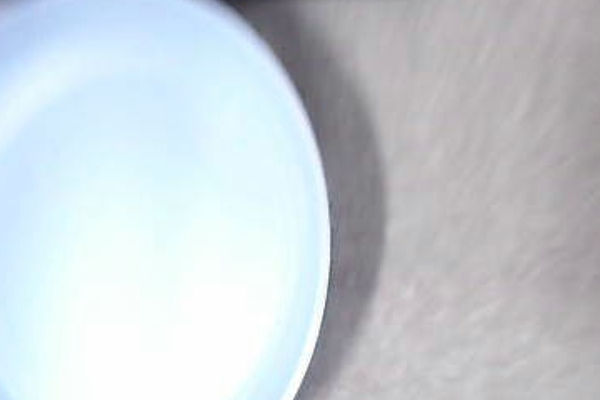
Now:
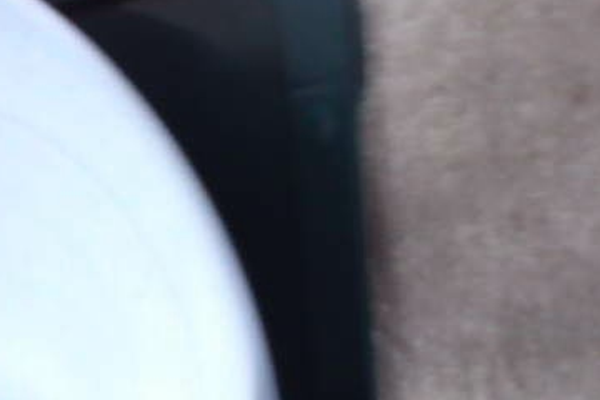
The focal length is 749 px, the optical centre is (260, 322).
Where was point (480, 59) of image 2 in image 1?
out of view
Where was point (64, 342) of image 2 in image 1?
out of view
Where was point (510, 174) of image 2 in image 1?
out of view
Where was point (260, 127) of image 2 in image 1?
out of view
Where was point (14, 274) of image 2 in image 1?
out of view
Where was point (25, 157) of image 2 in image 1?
out of view
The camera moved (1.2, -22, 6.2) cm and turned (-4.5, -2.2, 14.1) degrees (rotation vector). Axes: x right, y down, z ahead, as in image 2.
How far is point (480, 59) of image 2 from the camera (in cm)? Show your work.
In image 1: out of view, so can't triangulate
Estimated depth ≈ 13.2 cm
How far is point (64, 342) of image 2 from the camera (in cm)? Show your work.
In image 1: out of view, so can't triangulate
Estimated depth ≈ 17.3 cm
